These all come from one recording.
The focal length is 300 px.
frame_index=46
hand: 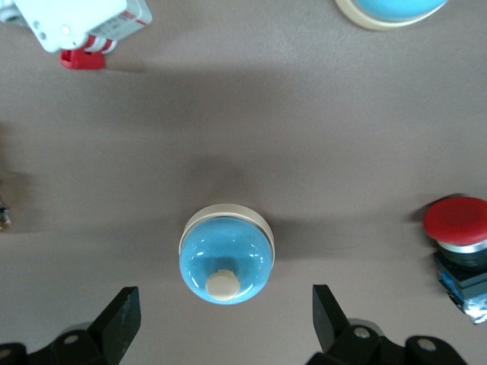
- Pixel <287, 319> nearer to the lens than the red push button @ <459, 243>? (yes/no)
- No
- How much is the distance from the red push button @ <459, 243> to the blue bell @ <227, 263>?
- 13.2 cm
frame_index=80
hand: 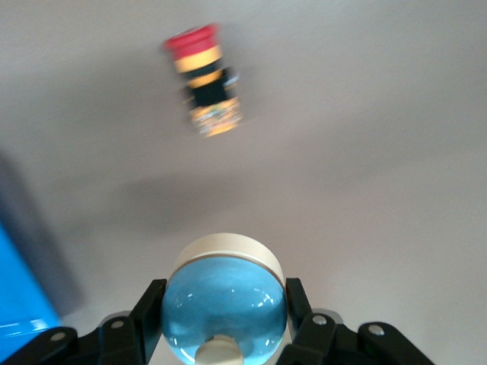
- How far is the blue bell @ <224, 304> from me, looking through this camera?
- 12.1 cm
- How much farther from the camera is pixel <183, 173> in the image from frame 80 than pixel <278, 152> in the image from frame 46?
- 10.1 cm
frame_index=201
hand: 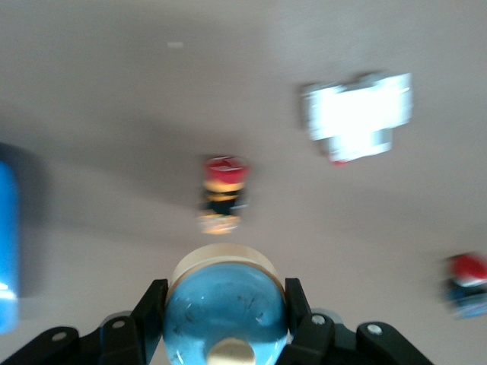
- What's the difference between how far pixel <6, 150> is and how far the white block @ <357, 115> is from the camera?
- 4.9 cm
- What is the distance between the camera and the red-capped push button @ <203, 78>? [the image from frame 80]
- 21.9 cm
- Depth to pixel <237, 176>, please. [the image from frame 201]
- 28.5 cm
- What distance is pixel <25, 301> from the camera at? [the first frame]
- 22.6 cm
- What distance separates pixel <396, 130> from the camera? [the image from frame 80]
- 28.3 cm
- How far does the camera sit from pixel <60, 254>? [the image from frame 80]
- 30.9 cm
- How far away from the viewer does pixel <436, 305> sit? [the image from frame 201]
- 39.9 cm
